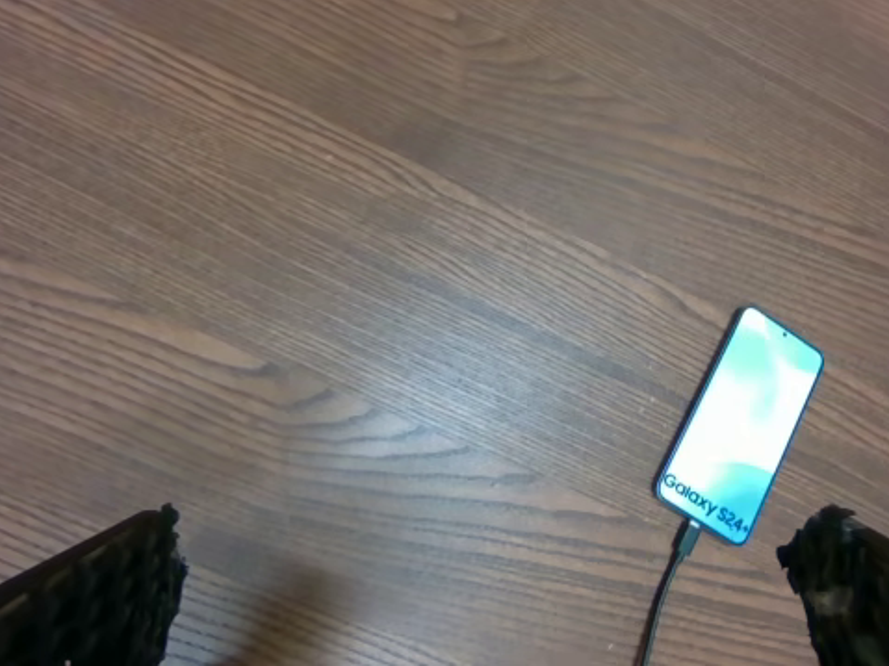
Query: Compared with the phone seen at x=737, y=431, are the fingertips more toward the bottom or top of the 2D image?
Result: The fingertips are nearer the bottom of the 2D image than the phone seen at x=737, y=431.
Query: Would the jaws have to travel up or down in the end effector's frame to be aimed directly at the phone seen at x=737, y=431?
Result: The gripper should go down.
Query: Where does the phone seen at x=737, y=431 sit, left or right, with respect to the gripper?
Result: Pretty sure it's right.
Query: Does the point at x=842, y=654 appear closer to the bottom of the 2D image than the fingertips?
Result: Yes.
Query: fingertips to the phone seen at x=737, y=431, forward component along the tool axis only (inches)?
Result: Approximately 10.9 in.
